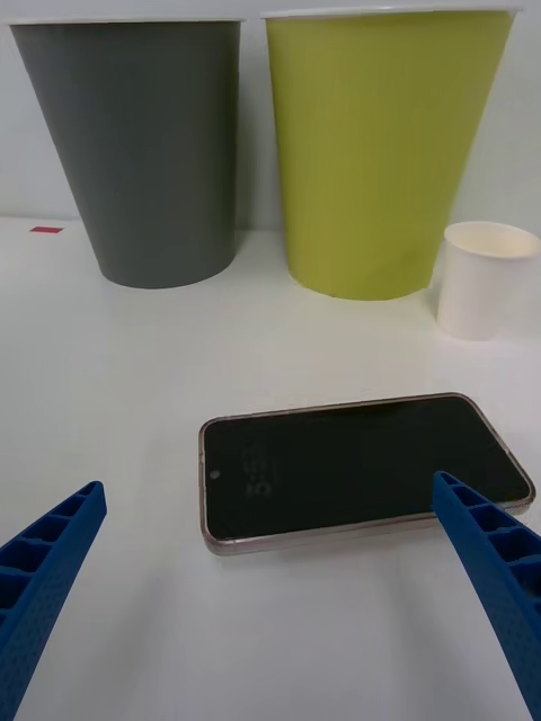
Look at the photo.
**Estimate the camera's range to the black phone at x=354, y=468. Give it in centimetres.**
Approx. 22.6 centimetres.

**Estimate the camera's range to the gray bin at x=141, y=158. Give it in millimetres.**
Approx. 379 millimetres.

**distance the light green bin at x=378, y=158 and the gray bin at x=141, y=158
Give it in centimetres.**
Approx. 20.0 centimetres.

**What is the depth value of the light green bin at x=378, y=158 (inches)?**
Approx. 13.7 inches.

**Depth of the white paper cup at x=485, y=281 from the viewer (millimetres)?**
Approx. 336 millimetres.

